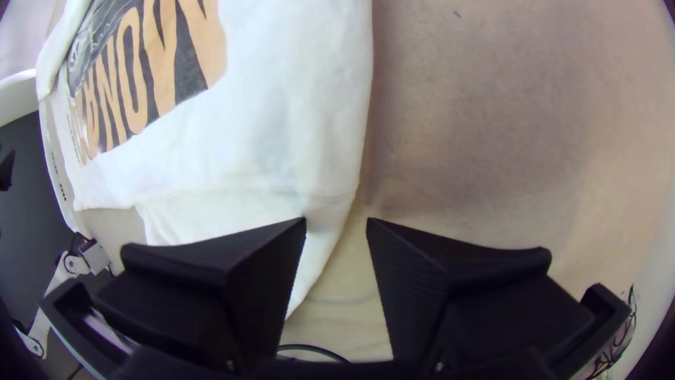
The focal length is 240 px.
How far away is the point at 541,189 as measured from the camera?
94 mm

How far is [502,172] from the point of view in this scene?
0.097 m

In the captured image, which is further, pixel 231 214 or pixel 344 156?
pixel 231 214

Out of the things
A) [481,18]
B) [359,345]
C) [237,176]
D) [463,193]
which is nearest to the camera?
[481,18]

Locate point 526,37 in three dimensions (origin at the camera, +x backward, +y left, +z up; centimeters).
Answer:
(-7.4, -8.6, 5.6)

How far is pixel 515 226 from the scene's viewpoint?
0.104 m

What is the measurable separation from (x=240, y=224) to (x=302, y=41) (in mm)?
113

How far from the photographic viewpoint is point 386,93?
3.91 inches

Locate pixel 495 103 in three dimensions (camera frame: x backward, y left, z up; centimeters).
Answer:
(-8.9, -7.0, 2.6)

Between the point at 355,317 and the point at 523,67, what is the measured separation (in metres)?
0.190

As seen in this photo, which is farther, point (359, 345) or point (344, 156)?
point (359, 345)

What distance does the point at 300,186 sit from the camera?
114 mm

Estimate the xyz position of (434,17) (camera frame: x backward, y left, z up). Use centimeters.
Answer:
(-8.3, -4.1, 6.1)

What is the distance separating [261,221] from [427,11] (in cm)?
13.9

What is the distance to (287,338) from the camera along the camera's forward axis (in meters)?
0.191

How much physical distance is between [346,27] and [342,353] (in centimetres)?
26.0

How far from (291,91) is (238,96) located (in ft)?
0.100

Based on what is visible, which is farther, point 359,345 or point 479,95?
point 359,345

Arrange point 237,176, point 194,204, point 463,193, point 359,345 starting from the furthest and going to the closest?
point 359,345 > point 194,204 > point 237,176 > point 463,193

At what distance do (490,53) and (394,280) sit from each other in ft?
0.327

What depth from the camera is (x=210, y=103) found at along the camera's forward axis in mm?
119

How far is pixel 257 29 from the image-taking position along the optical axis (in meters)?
0.100

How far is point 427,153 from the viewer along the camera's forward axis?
0.340ft
